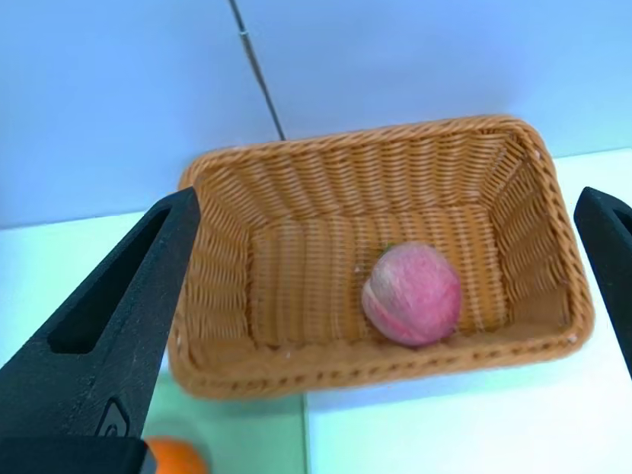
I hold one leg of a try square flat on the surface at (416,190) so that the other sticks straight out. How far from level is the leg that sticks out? Around 19°
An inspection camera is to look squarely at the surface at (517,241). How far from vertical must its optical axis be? Around 73°
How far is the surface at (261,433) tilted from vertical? Around 89°
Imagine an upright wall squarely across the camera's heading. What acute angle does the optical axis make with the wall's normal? Around 64°
